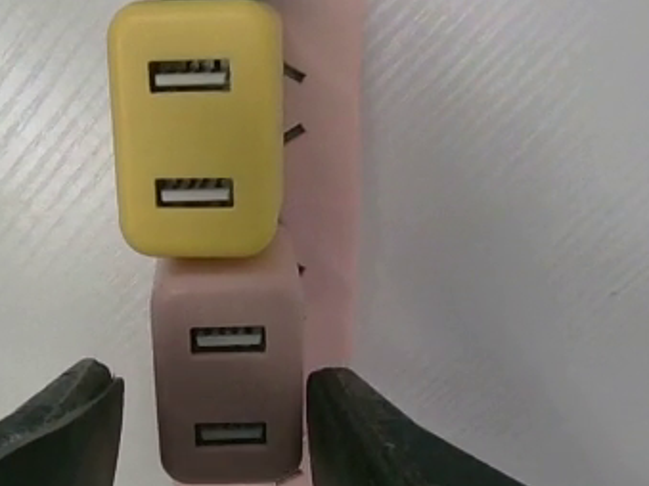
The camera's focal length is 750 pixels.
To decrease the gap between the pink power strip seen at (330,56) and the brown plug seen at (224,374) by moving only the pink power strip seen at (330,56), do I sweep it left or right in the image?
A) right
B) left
B)

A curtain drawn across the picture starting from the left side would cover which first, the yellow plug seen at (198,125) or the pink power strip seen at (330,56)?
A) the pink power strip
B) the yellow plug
B)

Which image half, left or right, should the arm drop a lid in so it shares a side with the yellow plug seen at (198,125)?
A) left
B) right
A)

